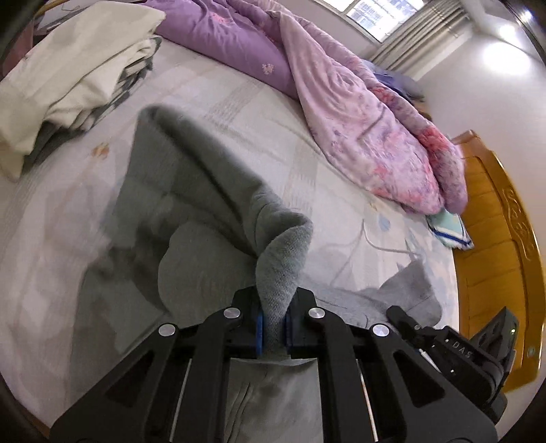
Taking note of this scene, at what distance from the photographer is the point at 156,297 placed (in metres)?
0.202

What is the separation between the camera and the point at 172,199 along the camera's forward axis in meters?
0.155

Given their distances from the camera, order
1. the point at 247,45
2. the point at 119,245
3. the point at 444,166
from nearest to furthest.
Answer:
the point at 119,245
the point at 247,45
the point at 444,166

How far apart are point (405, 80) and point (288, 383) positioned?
272.8 cm

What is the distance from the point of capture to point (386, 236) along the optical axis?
1.687 ft

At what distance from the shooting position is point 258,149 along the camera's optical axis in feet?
1.262

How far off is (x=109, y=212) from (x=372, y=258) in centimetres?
50.7

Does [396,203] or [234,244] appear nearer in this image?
[234,244]

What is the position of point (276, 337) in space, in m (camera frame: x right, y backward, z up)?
(0.002, -0.078, -0.050)

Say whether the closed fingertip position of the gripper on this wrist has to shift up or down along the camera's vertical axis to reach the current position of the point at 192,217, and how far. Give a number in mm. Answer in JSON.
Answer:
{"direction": "up", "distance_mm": 36}

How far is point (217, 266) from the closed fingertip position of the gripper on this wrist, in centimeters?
4.4

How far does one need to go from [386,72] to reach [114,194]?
2635mm

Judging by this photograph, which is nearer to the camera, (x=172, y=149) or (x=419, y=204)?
(x=172, y=149)

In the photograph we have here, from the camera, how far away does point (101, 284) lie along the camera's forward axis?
171 mm

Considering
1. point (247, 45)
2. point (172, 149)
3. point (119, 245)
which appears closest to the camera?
point (172, 149)

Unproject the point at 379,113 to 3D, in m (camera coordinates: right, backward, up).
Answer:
(0.360, -0.573, 0.355)

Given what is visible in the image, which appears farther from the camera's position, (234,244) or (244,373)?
(244,373)

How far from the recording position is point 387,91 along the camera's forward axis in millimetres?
637

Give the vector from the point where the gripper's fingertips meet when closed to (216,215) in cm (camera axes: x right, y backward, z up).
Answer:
(-4.3, -2.5, 3.7)

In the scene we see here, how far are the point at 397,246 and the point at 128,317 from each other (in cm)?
63.7

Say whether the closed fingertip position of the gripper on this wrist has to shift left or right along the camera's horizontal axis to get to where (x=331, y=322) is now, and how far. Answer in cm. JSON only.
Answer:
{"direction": "right", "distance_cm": 2.3}

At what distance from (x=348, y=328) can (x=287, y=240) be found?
48 mm

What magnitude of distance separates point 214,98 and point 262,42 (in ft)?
1.030

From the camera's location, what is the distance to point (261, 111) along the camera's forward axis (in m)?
0.442

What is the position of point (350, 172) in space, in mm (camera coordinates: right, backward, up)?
(204, -513, 124)

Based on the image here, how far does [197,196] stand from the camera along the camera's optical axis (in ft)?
0.511

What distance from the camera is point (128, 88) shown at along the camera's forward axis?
9.74 inches
